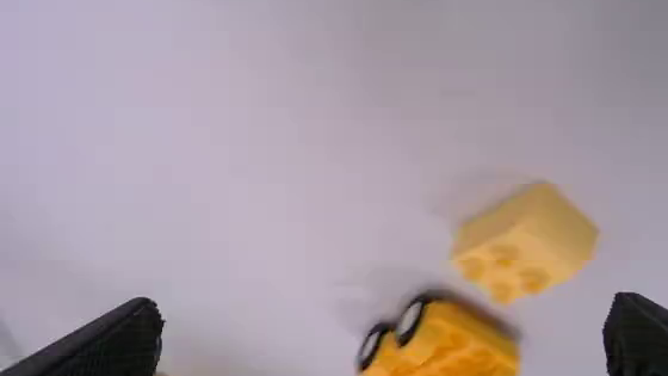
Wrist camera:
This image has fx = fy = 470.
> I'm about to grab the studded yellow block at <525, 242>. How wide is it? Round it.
Roughly 0.05 m
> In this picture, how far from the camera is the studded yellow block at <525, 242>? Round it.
Roughly 0.16 m
